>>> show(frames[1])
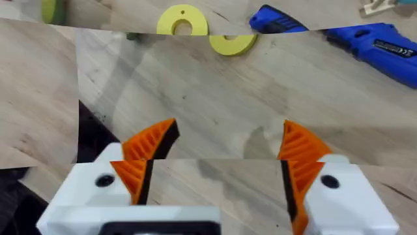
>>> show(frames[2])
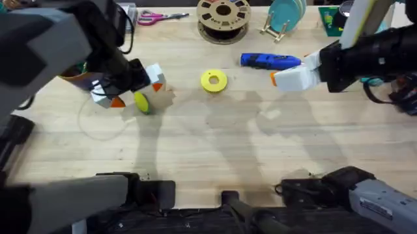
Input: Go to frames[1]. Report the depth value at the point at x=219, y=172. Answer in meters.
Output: 0.406 meters.
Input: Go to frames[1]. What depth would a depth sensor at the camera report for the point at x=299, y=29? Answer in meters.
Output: 0.370 meters.
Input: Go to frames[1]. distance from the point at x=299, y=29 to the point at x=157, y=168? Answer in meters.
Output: 0.327 meters.
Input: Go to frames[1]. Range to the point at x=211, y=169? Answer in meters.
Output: 0.408 meters.
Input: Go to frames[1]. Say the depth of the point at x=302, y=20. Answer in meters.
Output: 0.403 meters.
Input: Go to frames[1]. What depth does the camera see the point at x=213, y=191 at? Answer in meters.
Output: 0.406 meters.
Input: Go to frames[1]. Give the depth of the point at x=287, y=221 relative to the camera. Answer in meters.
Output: 0.392 meters.
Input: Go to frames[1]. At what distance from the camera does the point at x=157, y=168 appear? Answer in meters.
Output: 0.417 meters.
